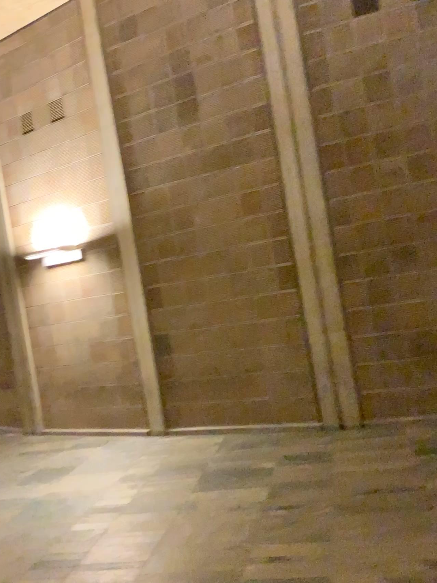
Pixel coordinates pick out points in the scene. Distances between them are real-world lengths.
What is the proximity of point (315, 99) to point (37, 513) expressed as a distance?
4.17 meters

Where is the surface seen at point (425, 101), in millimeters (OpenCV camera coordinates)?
(1776, -1625, 4621)

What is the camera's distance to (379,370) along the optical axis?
489cm

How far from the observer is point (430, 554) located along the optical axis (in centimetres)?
272

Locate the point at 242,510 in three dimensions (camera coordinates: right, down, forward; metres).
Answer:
(0.15, 1.43, 3.58)

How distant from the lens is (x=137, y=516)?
12.3 ft

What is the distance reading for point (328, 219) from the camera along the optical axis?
4.91 metres

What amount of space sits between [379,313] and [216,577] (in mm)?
2810

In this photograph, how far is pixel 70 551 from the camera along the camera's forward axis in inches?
133

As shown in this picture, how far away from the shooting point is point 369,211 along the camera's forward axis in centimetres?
482

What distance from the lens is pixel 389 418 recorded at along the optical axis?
16.0ft

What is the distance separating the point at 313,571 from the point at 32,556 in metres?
1.78

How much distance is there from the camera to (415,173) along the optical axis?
185 inches

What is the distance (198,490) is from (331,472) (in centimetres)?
98

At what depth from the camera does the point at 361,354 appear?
4932 mm

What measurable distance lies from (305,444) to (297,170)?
2439 mm

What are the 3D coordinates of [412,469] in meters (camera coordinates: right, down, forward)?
(1.35, 1.24, 3.79)

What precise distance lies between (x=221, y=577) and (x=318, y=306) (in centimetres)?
270
